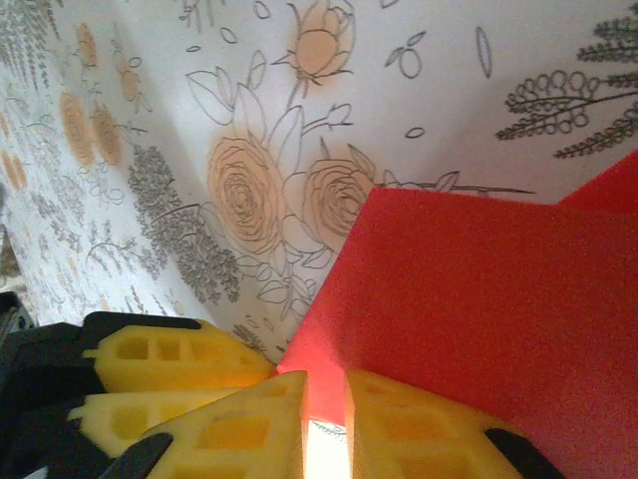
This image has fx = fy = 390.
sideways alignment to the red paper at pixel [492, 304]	right: 2.7cm
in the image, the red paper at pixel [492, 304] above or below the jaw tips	above
